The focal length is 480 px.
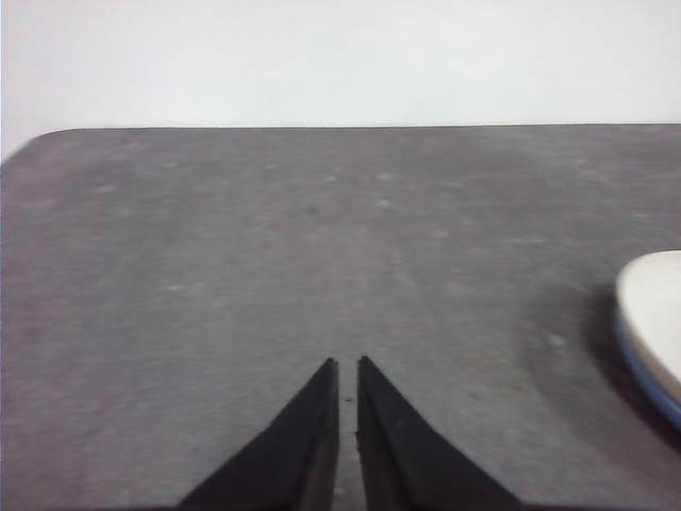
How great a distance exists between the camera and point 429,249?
0.422 meters

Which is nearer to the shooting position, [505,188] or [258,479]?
[258,479]

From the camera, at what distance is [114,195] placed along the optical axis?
494mm

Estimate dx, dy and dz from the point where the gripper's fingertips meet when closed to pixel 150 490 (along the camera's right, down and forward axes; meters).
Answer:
(-0.093, 0.079, 0.102)

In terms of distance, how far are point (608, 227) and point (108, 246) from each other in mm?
459

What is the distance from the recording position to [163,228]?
1.442 ft

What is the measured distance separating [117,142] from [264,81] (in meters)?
0.211

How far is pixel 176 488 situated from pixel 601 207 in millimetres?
478

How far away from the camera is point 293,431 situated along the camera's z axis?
87 mm

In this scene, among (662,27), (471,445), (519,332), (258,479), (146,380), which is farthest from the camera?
(662,27)

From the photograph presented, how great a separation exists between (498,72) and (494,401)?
58.4 cm

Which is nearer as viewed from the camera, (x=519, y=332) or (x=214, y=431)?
(x=214, y=431)

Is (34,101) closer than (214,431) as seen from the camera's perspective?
No

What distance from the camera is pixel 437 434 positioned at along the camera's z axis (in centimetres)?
8.6

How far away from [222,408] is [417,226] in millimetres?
260

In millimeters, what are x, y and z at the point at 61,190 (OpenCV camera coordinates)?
(-296, -68, 500)

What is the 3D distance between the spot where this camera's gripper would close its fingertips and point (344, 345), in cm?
19.3

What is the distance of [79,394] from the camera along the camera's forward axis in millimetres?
272

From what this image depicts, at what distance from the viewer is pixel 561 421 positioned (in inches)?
10.55

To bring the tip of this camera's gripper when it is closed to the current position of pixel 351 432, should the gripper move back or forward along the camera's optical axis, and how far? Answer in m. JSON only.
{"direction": "forward", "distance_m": 0.132}

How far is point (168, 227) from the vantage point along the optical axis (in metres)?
0.440

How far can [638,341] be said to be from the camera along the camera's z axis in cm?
26.4

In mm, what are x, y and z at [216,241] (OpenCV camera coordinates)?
(-115, -13, 422)

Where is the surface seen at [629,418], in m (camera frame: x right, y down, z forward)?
(0.157, 0.091, 0.271)

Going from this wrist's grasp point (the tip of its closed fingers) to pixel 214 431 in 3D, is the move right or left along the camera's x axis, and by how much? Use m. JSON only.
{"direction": "left", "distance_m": 0.071}

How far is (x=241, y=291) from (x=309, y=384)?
10.40 inches

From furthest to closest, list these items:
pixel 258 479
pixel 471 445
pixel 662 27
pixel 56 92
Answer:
pixel 662 27, pixel 56 92, pixel 471 445, pixel 258 479
